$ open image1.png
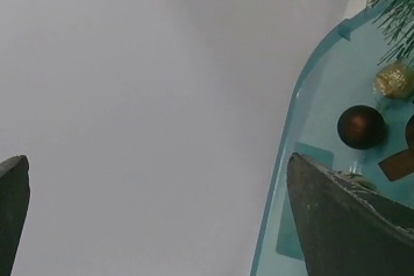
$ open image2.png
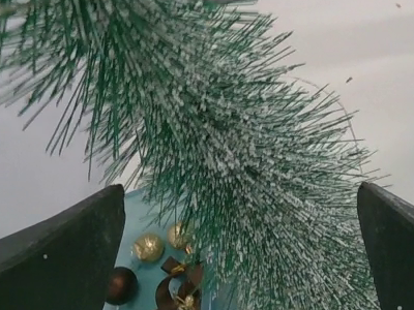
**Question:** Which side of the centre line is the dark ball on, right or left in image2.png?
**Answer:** Left

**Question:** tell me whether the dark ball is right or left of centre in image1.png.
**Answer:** Right

